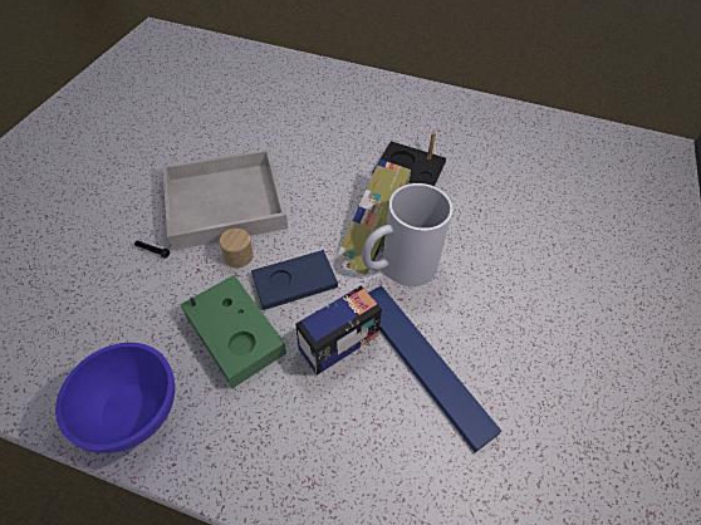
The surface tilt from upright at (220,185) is 90 degrees.
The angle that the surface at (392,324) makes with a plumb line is 90 degrees.
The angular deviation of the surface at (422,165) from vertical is 89 degrees.
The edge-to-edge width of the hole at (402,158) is 37 millimetres.
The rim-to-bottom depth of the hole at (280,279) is 5 millimetres.
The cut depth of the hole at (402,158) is 7 millimetres.
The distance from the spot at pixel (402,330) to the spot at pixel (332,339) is 101 millimetres.
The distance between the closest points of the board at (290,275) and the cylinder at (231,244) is 17 millimetres.
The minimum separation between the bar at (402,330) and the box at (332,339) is 6 millimetres.
